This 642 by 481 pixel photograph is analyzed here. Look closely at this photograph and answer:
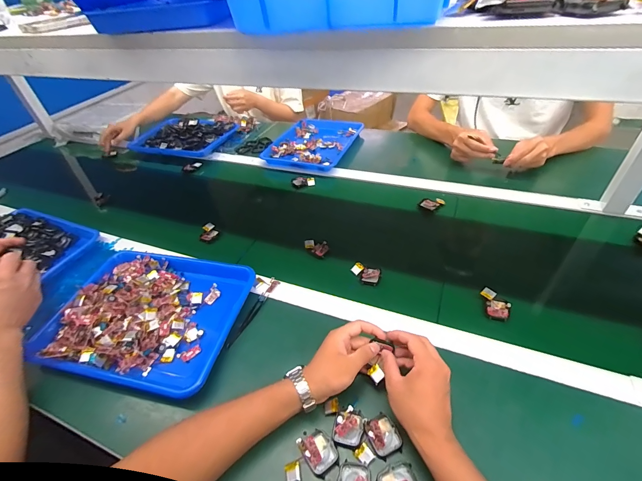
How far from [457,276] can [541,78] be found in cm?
95.0

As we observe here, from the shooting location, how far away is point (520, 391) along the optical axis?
433 millimetres

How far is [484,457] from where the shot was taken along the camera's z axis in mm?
398

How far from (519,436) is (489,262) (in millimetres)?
820

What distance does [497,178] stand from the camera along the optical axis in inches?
32.70

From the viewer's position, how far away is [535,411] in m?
0.414

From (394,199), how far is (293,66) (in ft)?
1.836

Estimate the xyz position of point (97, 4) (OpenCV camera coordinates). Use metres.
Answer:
(-0.262, -0.277, 0.374)

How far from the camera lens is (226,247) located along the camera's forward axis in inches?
28.12

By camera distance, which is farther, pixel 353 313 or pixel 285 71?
pixel 353 313

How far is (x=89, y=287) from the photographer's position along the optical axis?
0.595 metres

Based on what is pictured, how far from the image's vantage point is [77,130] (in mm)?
1192

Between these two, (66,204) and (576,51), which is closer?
(576,51)

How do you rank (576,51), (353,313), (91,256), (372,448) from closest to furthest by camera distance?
(576,51) → (372,448) → (353,313) → (91,256)

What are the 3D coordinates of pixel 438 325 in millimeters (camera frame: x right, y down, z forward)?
(194, 141, 526)

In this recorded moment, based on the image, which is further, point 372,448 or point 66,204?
point 66,204

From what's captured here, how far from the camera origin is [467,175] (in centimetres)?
88.7

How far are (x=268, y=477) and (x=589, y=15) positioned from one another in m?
0.555

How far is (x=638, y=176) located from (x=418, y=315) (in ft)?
1.693

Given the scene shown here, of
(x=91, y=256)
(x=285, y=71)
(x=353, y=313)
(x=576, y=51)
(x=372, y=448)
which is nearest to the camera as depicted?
(x=576, y=51)

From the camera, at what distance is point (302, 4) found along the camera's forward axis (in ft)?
0.933

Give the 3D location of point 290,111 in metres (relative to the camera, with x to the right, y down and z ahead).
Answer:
(-0.123, -0.525, 1.298)

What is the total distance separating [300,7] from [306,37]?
0.089ft
